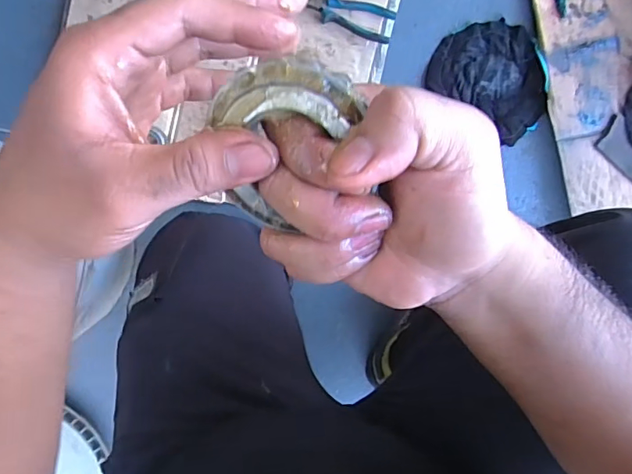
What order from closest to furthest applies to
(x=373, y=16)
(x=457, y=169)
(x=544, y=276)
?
(x=457, y=169)
(x=544, y=276)
(x=373, y=16)

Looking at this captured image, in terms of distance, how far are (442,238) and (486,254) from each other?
2.3 centimetres

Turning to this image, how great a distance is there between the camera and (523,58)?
2.561 feet

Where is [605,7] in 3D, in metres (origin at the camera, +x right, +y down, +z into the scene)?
(0.470, -0.372, 0.807)

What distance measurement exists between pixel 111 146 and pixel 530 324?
19.6 centimetres

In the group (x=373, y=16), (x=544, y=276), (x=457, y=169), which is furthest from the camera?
(x=373, y=16)

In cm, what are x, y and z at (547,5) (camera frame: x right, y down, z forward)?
(36.5, -36.4, 78.3)

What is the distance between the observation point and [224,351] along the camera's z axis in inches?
19.82

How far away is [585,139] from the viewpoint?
790mm

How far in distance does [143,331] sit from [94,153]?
1.344ft

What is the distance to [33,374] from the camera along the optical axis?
0.241m

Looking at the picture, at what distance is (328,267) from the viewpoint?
0.212 meters

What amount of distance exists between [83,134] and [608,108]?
0.841 meters

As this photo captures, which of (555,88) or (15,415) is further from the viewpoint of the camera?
(555,88)

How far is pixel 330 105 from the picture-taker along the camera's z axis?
179 millimetres

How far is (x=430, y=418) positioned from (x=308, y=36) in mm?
584

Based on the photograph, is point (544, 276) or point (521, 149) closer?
point (544, 276)

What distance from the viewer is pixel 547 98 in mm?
775

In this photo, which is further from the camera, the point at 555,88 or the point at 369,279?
the point at 555,88

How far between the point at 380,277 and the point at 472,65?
0.653 meters

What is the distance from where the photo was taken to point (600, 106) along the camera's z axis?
792 millimetres

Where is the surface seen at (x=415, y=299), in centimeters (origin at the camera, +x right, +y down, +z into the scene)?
(4.6, 2.9, 22.7)

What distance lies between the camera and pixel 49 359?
25.0cm
